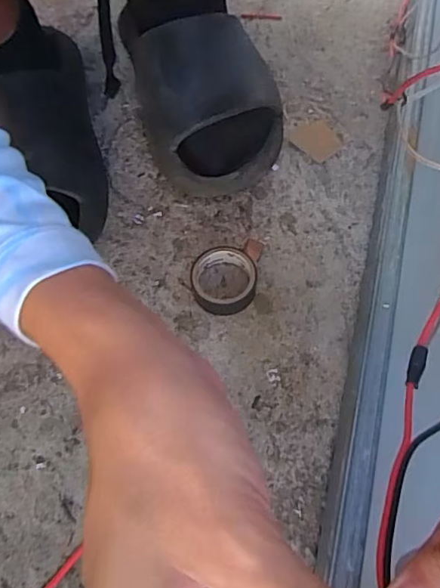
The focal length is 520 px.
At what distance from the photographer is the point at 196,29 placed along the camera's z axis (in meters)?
0.439

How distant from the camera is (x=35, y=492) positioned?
0.343 m

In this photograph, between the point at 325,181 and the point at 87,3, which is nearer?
the point at 325,181

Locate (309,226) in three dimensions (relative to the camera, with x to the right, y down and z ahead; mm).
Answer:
(75, -57, 434)

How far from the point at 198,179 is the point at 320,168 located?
0.386ft

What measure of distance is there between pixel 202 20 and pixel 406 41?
20.5cm

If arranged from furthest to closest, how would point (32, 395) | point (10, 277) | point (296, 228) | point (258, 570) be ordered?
point (296, 228) → point (32, 395) → point (10, 277) → point (258, 570)

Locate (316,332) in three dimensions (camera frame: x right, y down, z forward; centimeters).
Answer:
(7.3, 2.9, 39.1)

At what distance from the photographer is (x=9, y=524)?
33.6 centimetres

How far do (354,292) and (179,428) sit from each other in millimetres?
289

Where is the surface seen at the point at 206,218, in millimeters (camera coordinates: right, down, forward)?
(-12, -66, 443)

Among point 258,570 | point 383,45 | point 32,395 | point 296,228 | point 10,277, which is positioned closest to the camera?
point 258,570

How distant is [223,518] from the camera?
0.443ft

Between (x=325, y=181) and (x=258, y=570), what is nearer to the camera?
(x=258, y=570)

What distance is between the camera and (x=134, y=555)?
0.134 metres

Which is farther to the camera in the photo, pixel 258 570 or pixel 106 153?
pixel 106 153

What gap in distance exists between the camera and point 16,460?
35.3 centimetres

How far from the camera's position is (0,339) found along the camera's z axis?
392mm

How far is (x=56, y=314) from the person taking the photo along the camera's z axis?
16.8cm

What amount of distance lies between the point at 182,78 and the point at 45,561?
0.371m

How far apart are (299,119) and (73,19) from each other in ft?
0.901

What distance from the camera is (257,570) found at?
132 mm

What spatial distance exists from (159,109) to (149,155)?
1.72 inches
